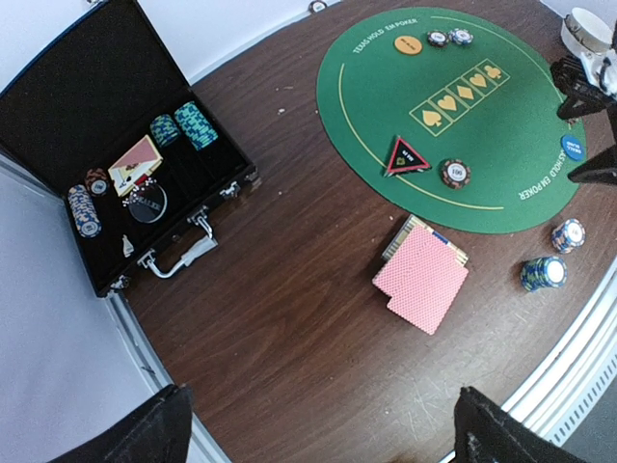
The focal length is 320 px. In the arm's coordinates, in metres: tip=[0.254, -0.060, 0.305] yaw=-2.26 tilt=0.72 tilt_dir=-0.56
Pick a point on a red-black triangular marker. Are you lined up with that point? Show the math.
Red-black triangular marker: at (406, 159)
Spot straight below the gripper: (345, 355)
Error right in the image ≈ 0.088 m
Error up in the image ≈ 0.252 m
Image right, in the arm's axes = (cos(yaw), sin(yaw)) = (cos(-2.26), sin(-2.26)) = (-0.636, -0.772)
Image up, in the arm's axes = (-sin(yaw), cos(yaw)) = (0.772, -0.636)
Move = error right × image right + error up × image up = 0.088 × (-0.636, -0.772) + 0.252 × (0.772, -0.636) = (0.139, -0.228) m
New position = tip + move = (0.254, -0.060) + (0.139, -0.228) = (0.393, -0.288) m
Length of the move = √(0.139² + (-0.228)²) = 0.267 m
Lined up (within 0.02 m)? 0.267 ≥ 0.02, so no
